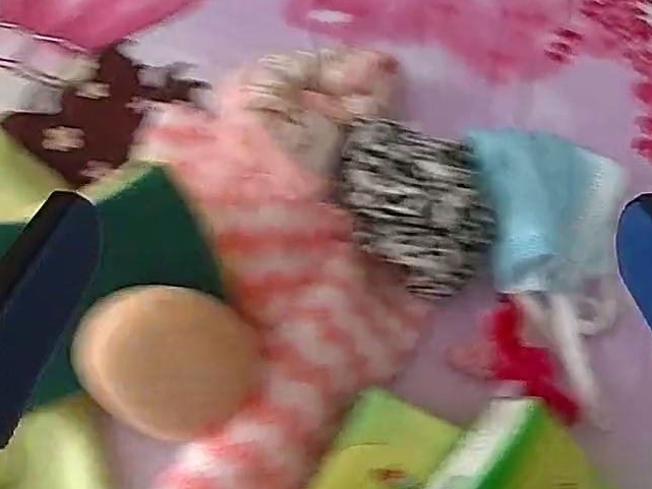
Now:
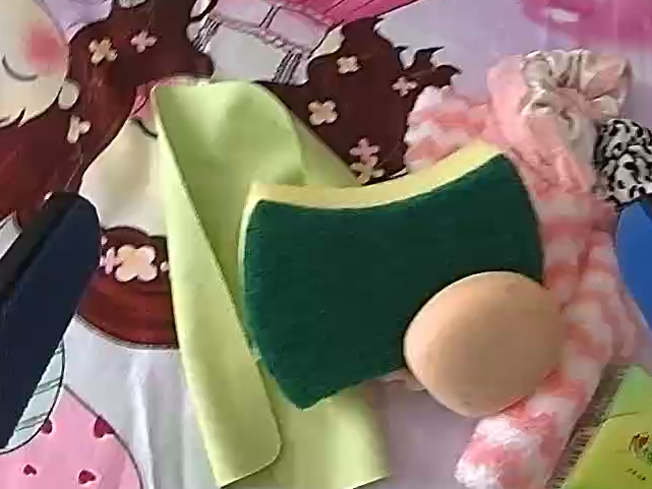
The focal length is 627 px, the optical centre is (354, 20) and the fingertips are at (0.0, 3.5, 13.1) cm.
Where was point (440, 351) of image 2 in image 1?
[103, 371]
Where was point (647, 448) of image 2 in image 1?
[397, 482]
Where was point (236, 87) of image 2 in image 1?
out of view
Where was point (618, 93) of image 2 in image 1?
[373, 89]
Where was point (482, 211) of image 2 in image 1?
[134, 223]
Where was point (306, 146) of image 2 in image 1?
[26, 170]
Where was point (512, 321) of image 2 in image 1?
[166, 340]
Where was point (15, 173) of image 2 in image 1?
out of view
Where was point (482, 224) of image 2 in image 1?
[136, 236]
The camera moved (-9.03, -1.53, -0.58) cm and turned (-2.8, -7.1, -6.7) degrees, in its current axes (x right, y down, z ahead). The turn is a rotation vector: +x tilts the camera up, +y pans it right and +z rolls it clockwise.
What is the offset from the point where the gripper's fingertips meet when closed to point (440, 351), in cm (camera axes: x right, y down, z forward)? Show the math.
Match in image 1: (103, 371)
Lens distortion: too large to triangulate
Depth by eye ≈ 17.1 cm
Right of the camera ≈ 2.6 cm
Down from the camera ≈ 10.1 cm
From the fingertips = (right, down, depth) − fingertips = (2.6, 10.1, 17.1) − (0.0, 3.5, 13.1) = (2.6, 6.6, 4.0) cm
Between the fingers? no
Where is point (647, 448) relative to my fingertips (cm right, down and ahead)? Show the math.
Match in image 1: (397, 482)
Lens distortion: too large to triangulate
Depth by eye ≈ 17.1 cm
Right of the camera ≈ 10.7 cm
Down from the camera ≈ 15.7 cm
From the fingertips = (right, down, depth) − fingertips = (10.7, 15.7, 17.1) − (0.0, 3.5, 13.1) = (10.7, 12.2, 4.0) cm
Between the fingers? no
